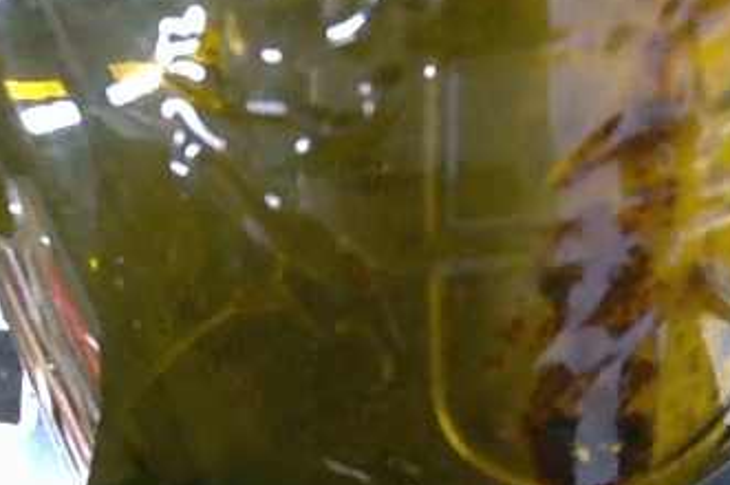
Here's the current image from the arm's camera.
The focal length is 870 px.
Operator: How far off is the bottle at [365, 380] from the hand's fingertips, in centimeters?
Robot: About 9.3cm from the bottle at [365, 380].
